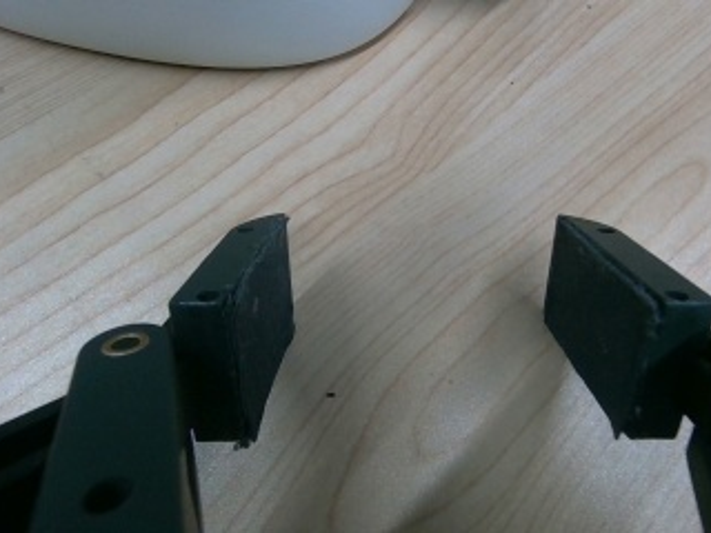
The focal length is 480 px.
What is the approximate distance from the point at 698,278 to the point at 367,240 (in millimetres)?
78

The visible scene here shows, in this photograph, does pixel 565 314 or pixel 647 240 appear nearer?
pixel 565 314

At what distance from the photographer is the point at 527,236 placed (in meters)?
0.114

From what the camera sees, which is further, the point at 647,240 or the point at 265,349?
the point at 647,240

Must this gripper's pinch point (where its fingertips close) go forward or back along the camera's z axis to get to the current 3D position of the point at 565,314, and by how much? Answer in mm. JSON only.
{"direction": "back", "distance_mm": 24}

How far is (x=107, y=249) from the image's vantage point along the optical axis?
118 mm

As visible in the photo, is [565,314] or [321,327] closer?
[565,314]

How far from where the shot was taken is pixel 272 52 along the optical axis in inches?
5.36

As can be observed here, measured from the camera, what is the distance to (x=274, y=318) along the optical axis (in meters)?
0.087

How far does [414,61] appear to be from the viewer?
14.2 cm

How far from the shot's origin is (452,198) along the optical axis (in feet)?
0.394

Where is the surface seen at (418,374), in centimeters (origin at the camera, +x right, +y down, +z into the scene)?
(1.3, 2.3, 10.1)

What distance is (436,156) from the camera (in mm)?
126

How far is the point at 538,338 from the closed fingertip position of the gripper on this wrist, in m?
0.027

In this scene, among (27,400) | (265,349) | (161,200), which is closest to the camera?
(265,349)

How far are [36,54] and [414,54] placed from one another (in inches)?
4.42

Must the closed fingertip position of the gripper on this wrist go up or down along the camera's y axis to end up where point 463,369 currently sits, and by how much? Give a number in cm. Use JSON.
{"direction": "down", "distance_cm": 2.0}

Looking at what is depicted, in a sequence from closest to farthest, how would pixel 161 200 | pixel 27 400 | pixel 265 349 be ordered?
1. pixel 265 349
2. pixel 27 400
3. pixel 161 200

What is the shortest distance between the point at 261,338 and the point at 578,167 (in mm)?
93

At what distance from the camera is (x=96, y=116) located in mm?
137

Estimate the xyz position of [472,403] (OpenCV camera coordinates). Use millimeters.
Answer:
(24, 28, 98)

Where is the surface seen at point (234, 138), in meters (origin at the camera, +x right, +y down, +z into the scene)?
(-0.032, -0.034, 0.132)

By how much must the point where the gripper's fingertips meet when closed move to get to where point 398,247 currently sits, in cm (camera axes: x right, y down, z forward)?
(-0.7, -0.7, 0.4)

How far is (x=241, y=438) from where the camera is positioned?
7.5cm

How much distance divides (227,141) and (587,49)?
0.110m

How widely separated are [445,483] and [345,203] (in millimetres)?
67
